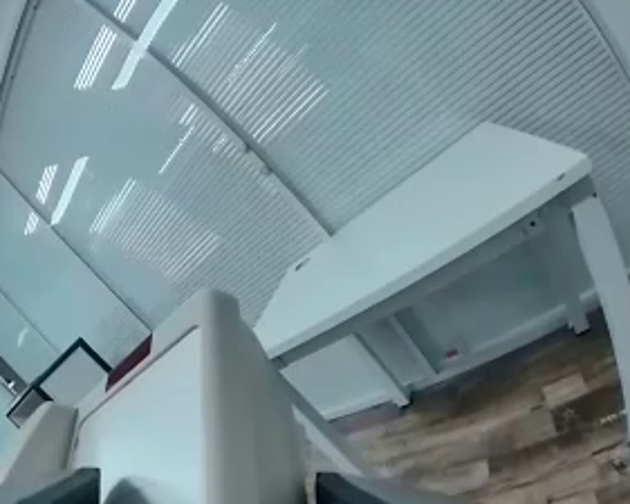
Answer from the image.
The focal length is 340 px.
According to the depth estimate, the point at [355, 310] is 25.0 inches from the camera.
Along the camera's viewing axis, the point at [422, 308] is 50.9 inches out.
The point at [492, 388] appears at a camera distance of 46.3 inches.
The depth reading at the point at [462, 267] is 22.7 inches.
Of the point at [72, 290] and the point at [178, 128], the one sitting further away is the point at [72, 290].
